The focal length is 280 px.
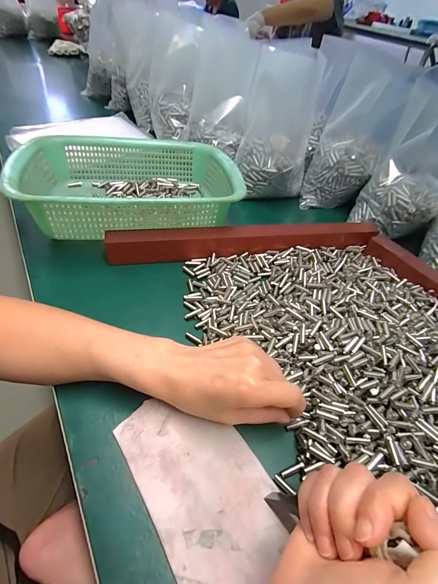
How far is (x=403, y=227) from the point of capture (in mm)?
445

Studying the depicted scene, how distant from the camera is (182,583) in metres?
0.181

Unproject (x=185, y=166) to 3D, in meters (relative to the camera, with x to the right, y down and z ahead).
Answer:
(-0.061, -0.229, 0.516)

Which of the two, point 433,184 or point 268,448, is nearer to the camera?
point 268,448

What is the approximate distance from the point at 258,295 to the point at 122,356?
0.607 feet

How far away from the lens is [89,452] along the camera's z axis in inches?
8.94

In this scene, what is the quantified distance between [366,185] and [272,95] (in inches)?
8.70

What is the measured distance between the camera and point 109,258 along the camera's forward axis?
36.5 centimetres

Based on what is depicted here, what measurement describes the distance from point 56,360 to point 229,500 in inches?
7.03

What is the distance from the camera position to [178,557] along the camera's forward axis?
0.622 ft

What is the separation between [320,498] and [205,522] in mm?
90

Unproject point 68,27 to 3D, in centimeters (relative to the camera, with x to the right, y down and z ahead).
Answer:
(-63.4, -111.6, 119.3)

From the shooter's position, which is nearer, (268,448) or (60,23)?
(268,448)

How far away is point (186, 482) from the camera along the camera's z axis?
0.217m

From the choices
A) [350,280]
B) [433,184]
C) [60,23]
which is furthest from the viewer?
[60,23]

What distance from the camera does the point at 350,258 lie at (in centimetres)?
42.5

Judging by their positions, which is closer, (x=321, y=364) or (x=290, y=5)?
(x=321, y=364)

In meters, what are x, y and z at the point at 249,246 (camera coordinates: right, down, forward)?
(0.043, -0.065, 0.406)

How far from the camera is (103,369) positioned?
0.760 feet

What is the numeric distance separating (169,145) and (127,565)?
534 millimetres

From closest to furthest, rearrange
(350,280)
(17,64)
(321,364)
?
(321,364)
(350,280)
(17,64)

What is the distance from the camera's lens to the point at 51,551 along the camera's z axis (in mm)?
333

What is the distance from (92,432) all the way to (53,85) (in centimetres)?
148.9
